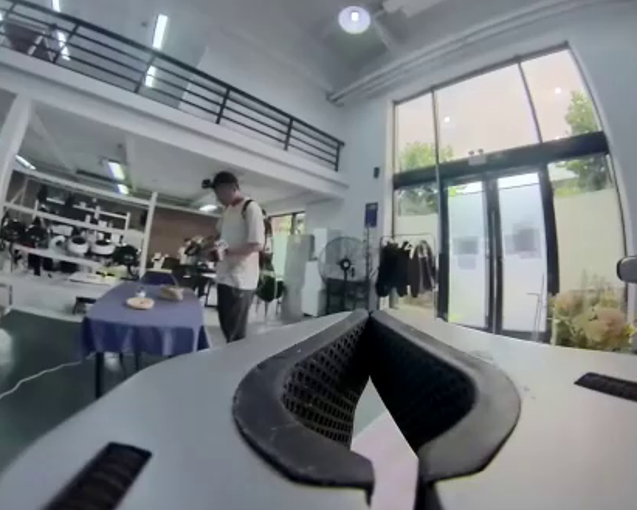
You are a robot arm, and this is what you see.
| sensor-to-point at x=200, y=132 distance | 2.8 meters |
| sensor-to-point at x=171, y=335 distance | 1.1 meters |
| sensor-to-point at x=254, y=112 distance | 3.6 meters |
